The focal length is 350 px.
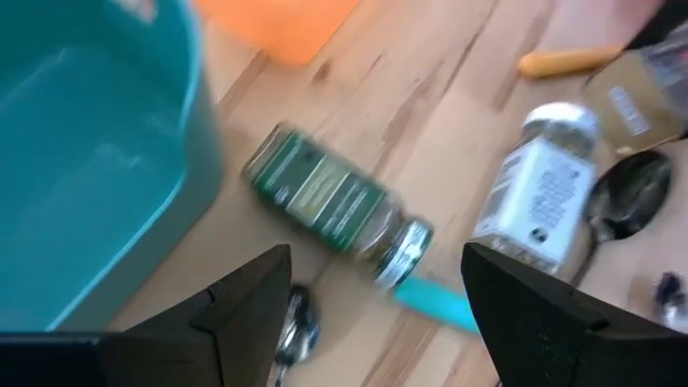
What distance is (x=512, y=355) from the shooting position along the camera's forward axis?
80 mm

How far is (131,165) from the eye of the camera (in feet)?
0.73

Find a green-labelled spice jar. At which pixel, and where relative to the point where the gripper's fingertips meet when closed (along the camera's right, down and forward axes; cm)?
(334, 204), offset (-1.7, -1.5, 7.8)

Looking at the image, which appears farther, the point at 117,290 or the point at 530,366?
the point at 117,290

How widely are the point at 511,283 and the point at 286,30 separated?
24.3cm

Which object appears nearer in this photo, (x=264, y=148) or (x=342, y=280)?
(x=264, y=148)

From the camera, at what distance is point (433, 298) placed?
0.695 ft

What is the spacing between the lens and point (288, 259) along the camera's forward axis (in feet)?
0.33

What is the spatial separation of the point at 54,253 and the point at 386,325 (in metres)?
0.21

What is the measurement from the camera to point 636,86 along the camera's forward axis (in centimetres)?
23.1

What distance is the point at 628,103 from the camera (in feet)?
0.79

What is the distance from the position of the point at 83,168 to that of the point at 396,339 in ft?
0.74

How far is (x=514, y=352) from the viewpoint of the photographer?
0.08 meters

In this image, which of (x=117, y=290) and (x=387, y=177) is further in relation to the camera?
(x=387, y=177)

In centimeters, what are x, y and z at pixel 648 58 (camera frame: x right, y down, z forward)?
(19.7, -9.0, 22.5)

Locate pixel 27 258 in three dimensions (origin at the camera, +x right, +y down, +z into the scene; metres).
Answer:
(-0.190, 0.037, 0.205)

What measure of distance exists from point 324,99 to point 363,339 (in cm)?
16.3

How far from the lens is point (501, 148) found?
252 mm
